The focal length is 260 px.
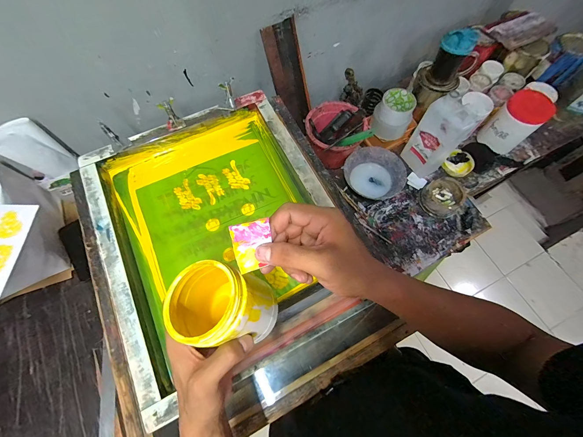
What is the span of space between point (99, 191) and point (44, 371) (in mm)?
429

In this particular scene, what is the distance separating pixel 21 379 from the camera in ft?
1.829

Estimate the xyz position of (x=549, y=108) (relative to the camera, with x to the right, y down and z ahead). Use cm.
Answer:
(65.5, -27.8, 65.1)

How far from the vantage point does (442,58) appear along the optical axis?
0.622 meters

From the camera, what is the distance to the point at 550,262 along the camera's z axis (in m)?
1.394

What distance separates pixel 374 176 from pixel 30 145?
0.796m

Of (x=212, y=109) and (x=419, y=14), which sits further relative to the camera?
(x=419, y=14)

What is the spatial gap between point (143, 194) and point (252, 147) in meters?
0.252

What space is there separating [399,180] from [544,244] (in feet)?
4.493

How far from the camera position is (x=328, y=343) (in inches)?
17.43

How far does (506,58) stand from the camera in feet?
2.450

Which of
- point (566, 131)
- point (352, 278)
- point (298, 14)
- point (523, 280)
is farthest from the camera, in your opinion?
point (523, 280)

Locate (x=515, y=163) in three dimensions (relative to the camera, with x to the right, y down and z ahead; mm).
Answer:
(620, -152, 711)

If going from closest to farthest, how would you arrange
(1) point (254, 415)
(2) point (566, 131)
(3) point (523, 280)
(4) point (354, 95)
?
(1) point (254, 415) < (4) point (354, 95) < (2) point (566, 131) < (3) point (523, 280)

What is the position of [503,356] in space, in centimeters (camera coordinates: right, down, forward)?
(24.8, 16.3, 30.1)

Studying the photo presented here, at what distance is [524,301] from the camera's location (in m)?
1.394

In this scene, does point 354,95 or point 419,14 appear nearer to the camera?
point 354,95

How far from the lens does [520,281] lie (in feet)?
4.661

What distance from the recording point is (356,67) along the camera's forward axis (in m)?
0.868

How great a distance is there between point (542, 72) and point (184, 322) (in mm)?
1167

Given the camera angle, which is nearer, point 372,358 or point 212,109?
point 372,358

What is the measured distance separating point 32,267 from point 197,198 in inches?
15.24

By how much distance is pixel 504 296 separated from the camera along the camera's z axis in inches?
57.21
